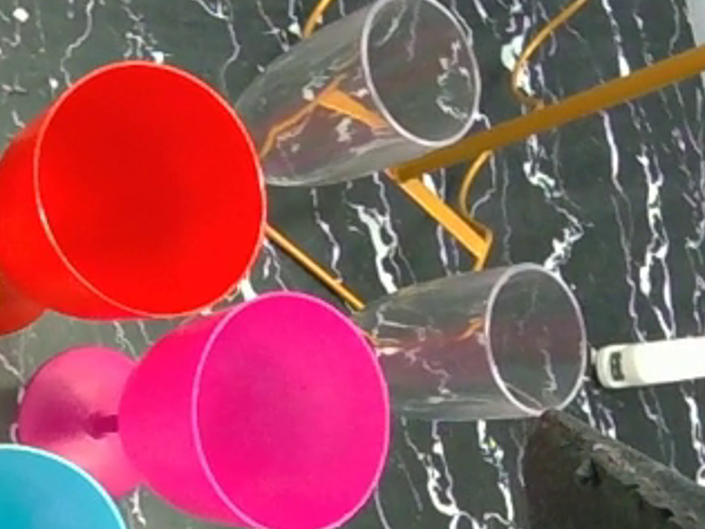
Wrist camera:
The camera depth at the spot at x=464, y=231 is 56.8 cm.
The camera depth at the spot at x=459, y=84 is 34.6 cm.
The camera depth at the spot at x=598, y=308 is 71.5 cm.
The camera depth at the spot at x=645, y=234 is 76.6 cm.
The camera depth at the spot at x=583, y=288 is 70.7 cm.
The camera depth at the spot at x=301, y=166 is 36.7 cm.
The vector from the spot at x=121, y=335 to the spot at x=464, y=231 has a length of 20.9 cm.
Relative to the camera, the spot at x=121, y=335 sits at a depth of 47.1 cm.
